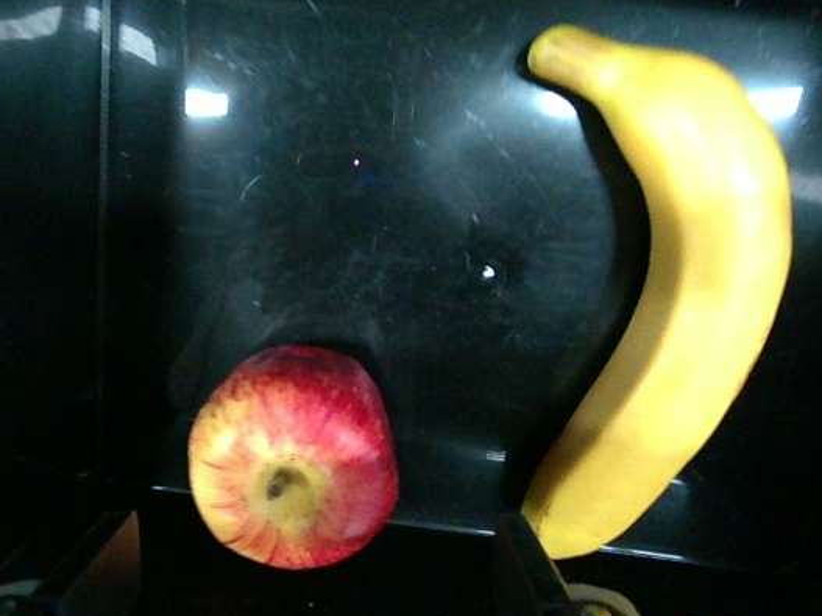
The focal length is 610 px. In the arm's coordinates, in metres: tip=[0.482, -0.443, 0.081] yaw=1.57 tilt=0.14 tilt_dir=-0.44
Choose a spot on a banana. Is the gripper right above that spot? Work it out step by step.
Banana: pixel (676, 281)
Spot straight below the gripper: (324, 506)
Gap right in the picture ≈ 0.113 m
Gap up in the picture ≈ 0.064 m
Picture right, in the arm's axes = (cos(yaw), sin(yaw)) = (cos(1.57), sin(1.57)) = (0.001, 1.000)
Picture up, in the arm's axes = (-sin(yaw), cos(yaw)) = (-1.000, 0.001)
Move = gap right × picture right + gap up × picture up = 0.113 × (0.001, 1.000) + 0.064 × (-1.000, 0.001) = (-0.064, 0.113) m
Goal = tip + move = (0.482, -0.443) + (-0.064, 0.113) = (0.418, -0.330) m
Distance to move = √((-0.064)² + 0.113²) = 0.130 m
Lined up (within 0.02 m)? 0.130 ≥ 0.02, so no
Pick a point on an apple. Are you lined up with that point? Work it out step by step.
Apple: pixel (295, 456)
Spot straight below the gripper: (324, 506)
Gap right in the picture ≈ -0.008 m
Gap up in the picture ≈ 0.016 m
Picture right, in the arm's axes = (cos(yaw), sin(yaw)) = (cos(1.57), sin(1.57)) = (0.001, 1.000)
Picture up, in the arm's axes = (-sin(yaw), cos(yaw)) = (-1.000, 0.001)
Move = gap right × picture right + gap up × picture up = -0.008 × (0.001, 1.000) + 0.016 × (-1.000, 0.001) = (-0.016, -0.008) m
Goal = tip + move = (0.482, -0.443) + (-0.016, -0.008) = (0.466, -0.451) m
Distance to move = √((-0.016)² + (-0.008)²) = 0.018 m
Lined up (within 0.02 m)? 0.018 < 0.02, so yes
